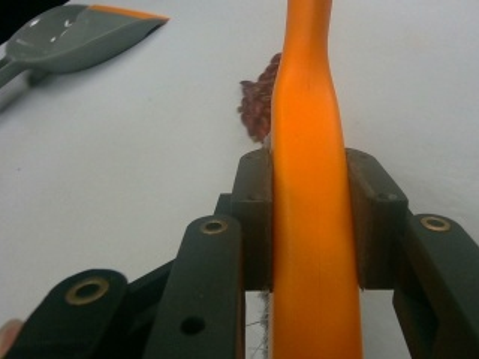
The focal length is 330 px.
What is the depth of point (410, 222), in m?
0.074
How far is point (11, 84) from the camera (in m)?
0.403
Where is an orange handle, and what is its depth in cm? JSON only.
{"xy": [315, 313], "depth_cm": 7.8}
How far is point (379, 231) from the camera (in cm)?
7.8
